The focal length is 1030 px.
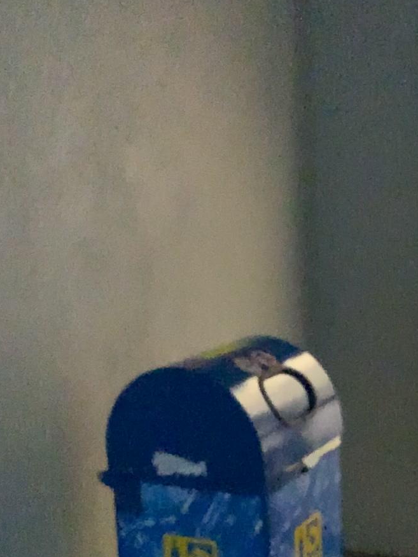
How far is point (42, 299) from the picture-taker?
224 cm

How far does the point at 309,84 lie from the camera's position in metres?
3.54

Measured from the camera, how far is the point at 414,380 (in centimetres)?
351

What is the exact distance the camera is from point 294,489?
2.02 m

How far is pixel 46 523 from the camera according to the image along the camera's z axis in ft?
7.44

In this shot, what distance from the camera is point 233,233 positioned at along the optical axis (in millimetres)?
3072

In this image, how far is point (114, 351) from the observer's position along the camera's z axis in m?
2.49

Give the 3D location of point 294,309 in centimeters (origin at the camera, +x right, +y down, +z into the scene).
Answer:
(30, 11, 351)

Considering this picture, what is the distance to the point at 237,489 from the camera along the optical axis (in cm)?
199

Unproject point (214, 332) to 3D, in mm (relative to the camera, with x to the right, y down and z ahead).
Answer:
(15, 158, 2967)

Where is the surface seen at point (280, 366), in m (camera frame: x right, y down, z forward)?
(0.15, 0.18, 2.13)

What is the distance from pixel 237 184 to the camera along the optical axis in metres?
3.09
